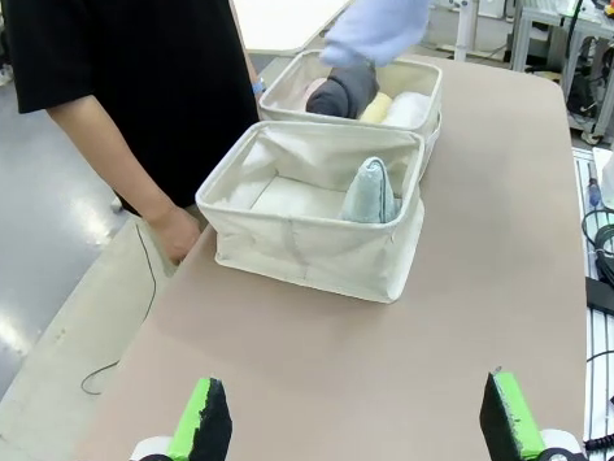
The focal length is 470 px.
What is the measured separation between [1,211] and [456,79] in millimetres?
2522

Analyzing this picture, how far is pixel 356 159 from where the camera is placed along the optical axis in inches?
28.34

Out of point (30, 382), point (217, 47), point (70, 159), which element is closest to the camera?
point (217, 47)

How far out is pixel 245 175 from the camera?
2.504 ft

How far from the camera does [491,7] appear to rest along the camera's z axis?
11.243ft

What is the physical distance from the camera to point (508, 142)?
859 mm

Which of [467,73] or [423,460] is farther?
[467,73]

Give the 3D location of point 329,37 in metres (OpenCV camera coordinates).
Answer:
(0.024, -0.241, 0.553)

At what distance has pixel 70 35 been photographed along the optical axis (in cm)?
57.2

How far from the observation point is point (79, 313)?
178.1cm

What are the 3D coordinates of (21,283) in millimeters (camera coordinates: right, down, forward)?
(-1354, 228, 1934)

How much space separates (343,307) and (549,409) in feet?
0.983

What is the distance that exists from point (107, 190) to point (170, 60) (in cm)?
185.4

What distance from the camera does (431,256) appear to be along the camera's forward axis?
66.9 centimetres

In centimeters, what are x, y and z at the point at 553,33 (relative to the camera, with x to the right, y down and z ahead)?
(154.9, -129.9, 255.2)

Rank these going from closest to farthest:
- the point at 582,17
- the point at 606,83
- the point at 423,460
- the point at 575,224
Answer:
the point at 423,460 < the point at 575,224 < the point at 582,17 < the point at 606,83

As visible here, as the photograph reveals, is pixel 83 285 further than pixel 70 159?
No

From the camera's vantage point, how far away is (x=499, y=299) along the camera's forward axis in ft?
1.985

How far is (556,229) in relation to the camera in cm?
68.8

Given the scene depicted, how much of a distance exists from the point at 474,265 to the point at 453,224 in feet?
0.288

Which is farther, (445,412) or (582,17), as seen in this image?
(582,17)

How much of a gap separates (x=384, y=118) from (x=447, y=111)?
0.256 metres

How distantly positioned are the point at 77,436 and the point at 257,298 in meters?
1.211
